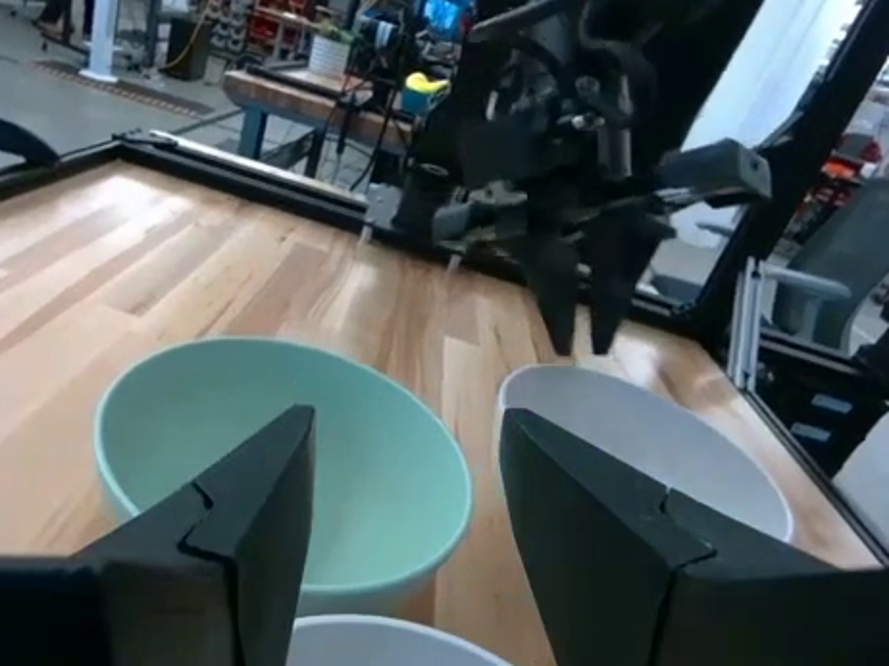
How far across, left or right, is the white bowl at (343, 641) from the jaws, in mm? Close to 16 mm left.
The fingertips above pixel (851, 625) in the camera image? Yes.
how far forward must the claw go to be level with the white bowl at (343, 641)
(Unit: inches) 1.6 in more.
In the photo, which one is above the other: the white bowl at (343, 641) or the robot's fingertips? In the photo, the robot's fingertips are above the white bowl at (343, 641).
